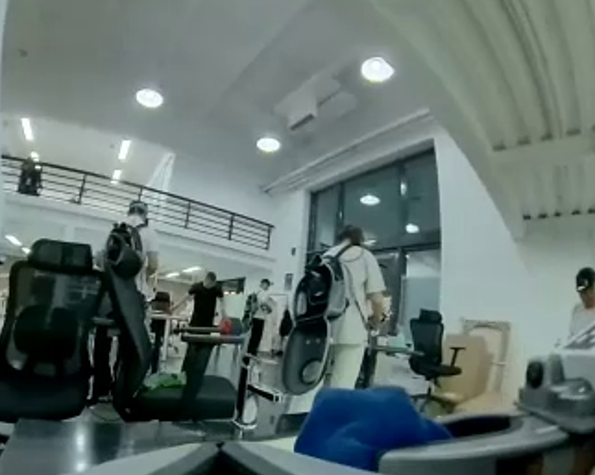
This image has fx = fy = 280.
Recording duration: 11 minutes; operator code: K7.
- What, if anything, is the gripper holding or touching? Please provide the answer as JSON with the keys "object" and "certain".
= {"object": "a crumpled blue item that appears to be at the gripper", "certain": false}
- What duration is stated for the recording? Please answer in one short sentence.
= The stated recording duration is 11 minutes.
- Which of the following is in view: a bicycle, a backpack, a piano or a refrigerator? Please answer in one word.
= Backpack
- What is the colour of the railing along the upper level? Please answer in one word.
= Black
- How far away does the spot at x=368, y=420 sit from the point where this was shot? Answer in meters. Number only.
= 0.15
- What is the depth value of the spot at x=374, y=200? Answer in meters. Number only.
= 6.79
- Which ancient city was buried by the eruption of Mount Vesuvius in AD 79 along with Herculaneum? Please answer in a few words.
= The Roman city of Pompeii
